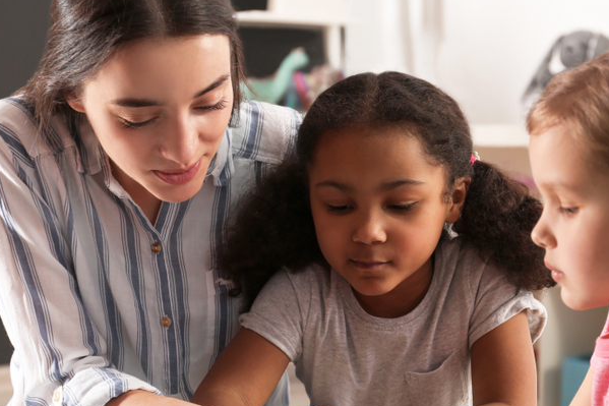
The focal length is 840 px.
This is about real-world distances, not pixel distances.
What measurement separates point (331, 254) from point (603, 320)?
189 cm

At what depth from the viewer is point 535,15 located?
302cm

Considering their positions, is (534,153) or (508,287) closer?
(534,153)

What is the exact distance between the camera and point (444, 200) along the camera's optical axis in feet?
3.29

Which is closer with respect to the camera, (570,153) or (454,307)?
(570,153)

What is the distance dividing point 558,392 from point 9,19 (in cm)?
234

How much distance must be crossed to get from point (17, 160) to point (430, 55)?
278 centimetres

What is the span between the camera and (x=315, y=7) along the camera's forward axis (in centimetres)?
330

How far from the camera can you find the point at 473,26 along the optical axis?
10.9 feet

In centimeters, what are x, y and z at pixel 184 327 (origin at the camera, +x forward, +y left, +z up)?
(110, 16, -16)

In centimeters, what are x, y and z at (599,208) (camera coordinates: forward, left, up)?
(64, -23, 0)

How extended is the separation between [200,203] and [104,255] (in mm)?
143

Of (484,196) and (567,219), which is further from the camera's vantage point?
(484,196)

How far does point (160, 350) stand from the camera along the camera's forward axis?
1098 mm

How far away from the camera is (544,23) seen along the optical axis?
2985 mm

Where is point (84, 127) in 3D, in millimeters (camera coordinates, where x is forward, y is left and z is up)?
(1064, 274, 93)

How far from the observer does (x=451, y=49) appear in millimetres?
3444

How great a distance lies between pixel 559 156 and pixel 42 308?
23.6 inches

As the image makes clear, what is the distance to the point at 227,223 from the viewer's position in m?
1.12

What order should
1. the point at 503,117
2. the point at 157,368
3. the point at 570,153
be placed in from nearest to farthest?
1. the point at 570,153
2. the point at 157,368
3. the point at 503,117

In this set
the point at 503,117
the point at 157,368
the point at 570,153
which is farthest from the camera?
the point at 503,117

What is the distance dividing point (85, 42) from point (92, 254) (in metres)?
0.27

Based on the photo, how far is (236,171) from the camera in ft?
3.75
